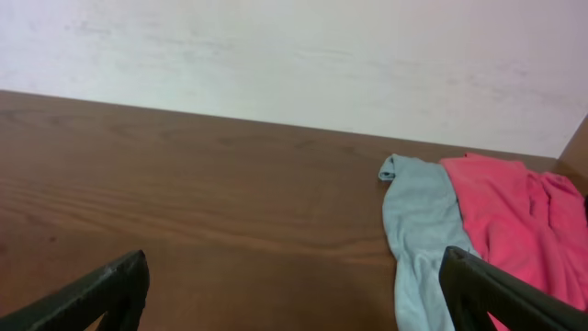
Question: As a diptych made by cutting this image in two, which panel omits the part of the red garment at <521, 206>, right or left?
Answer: Left.

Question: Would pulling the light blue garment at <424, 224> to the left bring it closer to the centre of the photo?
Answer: Yes.

